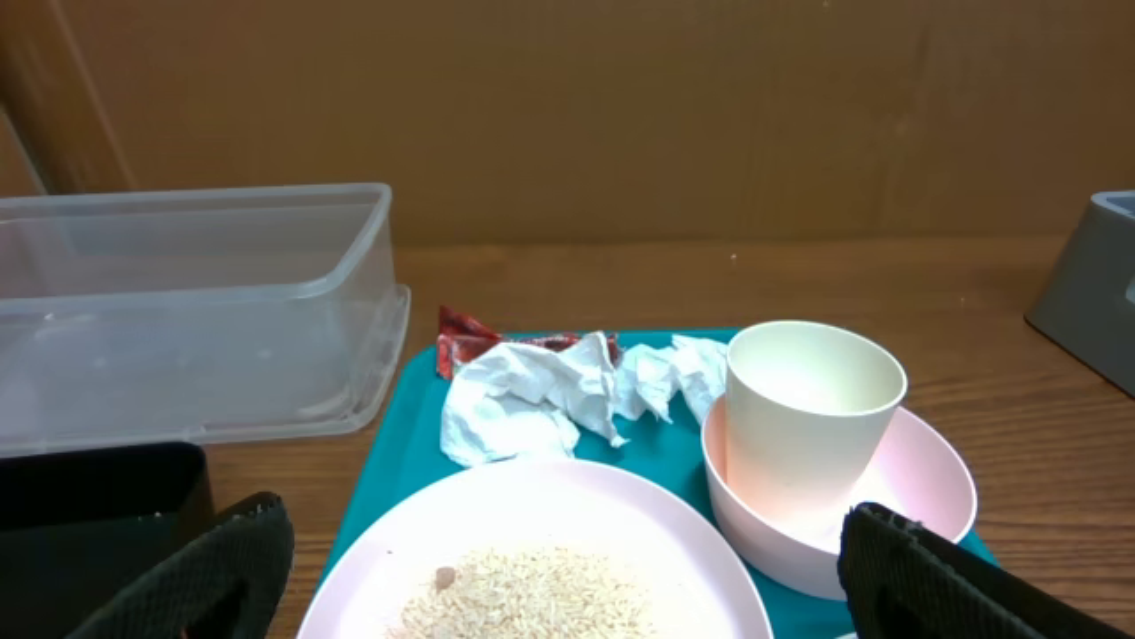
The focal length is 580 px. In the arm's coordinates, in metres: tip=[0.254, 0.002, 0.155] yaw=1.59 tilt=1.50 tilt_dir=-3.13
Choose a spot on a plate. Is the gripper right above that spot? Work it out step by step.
Plate: pixel (586, 515)
Where the gripper would land: below the image
Gap right in the image ~ 0.010 m
Gap up in the image ~ 0.136 m
Image right, in the arm's axes = (cos(yaw), sin(yaw)) = (cos(1.59), sin(1.59)) = (-0.019, 1.000)
Image up, in the arm's axes = (-sin(yaw), cos(yaw)) = (-1.000, -0.019)
Move = gap right * image right + gap up * image up = 0.010 * (-0.019, 1.000) + 0.136 * (-1.000, -0.019) = (-0.136, 0.007) m
Goal = tip + move = (0.254, 0.002) + (-0.136, 0.007) = (0.118, 0.009) m
Distance to move = sqrt((-0.136)**2 + 0.007**2) = 0.136 m
Lined up (within 0.02 m)? 0.136 >= 0.02, so no
